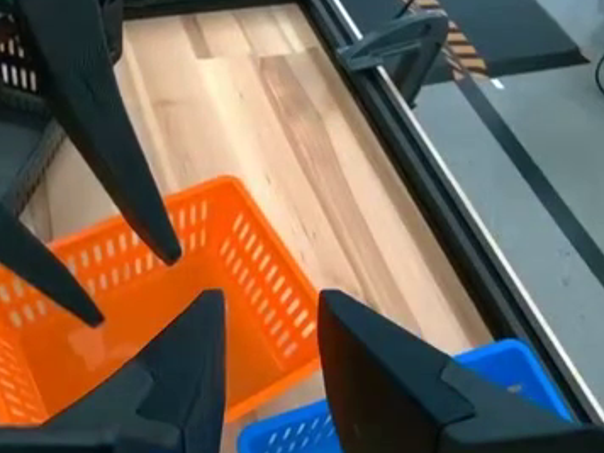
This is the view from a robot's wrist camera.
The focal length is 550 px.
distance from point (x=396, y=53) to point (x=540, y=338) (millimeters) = 237
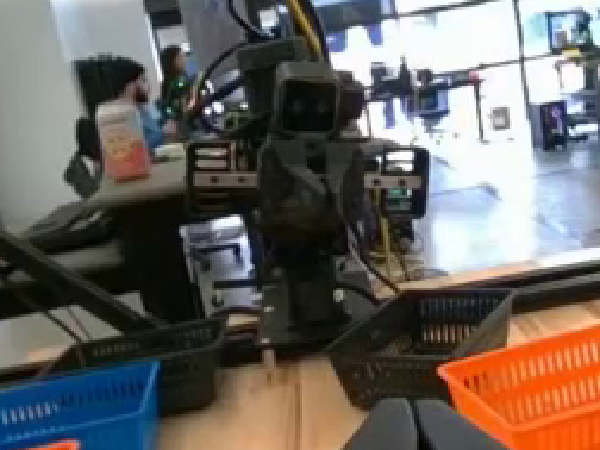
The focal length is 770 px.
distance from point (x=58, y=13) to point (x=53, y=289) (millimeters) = 3562
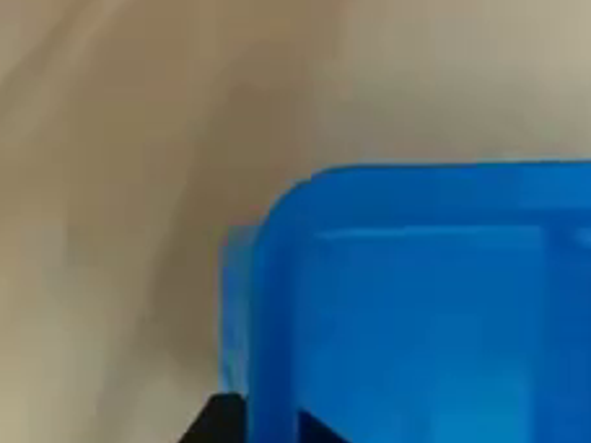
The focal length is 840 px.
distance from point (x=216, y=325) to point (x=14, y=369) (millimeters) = 38
